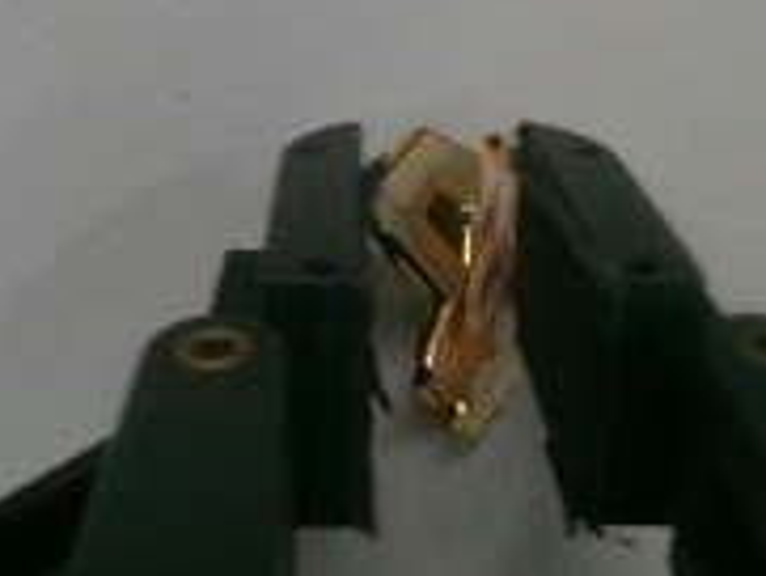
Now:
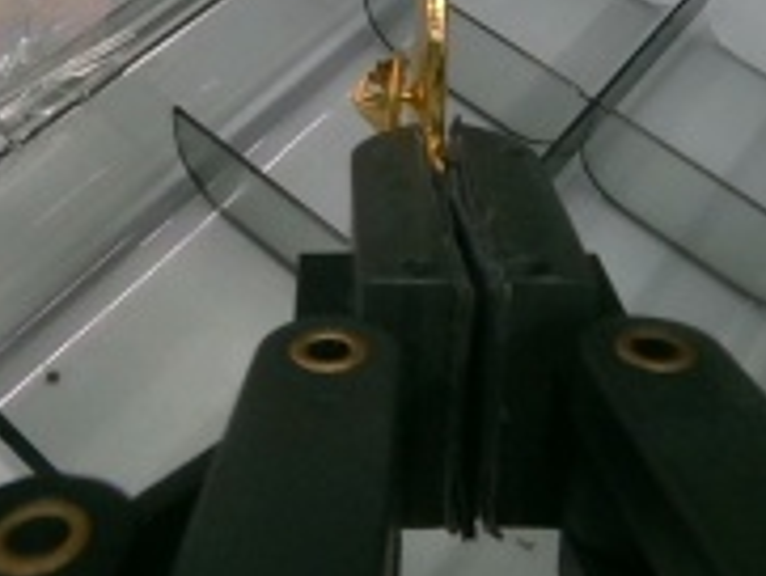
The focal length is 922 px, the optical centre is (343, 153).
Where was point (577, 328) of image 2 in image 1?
on the gripper
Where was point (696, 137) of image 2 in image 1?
out of view
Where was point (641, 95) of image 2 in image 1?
out of view
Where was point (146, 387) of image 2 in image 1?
out of view
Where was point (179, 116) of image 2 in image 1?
out of view
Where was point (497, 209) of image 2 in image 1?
on the gripper
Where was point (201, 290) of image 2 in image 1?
out of view
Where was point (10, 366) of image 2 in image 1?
out of view
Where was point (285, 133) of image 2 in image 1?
out of view
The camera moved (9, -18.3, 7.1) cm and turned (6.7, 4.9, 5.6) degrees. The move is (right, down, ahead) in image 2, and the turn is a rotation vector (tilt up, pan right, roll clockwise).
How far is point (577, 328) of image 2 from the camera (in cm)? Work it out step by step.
Match in image 1: it moves with the camera, so can't triangulate
Depth ≈ 7.7 cm
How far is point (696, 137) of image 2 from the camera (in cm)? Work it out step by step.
Match in image 1: out of view, so can't triangulate
Depth ≈ 21.1 cm
